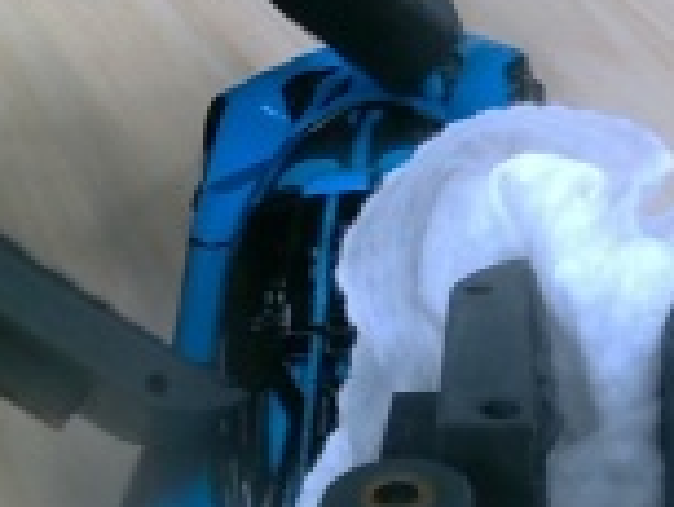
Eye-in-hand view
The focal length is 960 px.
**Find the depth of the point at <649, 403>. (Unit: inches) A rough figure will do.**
Roughly 3 inches.

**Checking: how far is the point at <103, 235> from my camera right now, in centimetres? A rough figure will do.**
Roughly 23 centimetres.

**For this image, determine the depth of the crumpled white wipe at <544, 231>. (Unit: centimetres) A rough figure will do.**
Roughly 9 centimetres.

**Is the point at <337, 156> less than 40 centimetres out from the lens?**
Yes.

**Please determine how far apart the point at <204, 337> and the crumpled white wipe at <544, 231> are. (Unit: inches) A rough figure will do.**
Roughly 4 inches.

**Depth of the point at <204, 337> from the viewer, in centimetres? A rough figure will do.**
Roughly 17 centimetres.

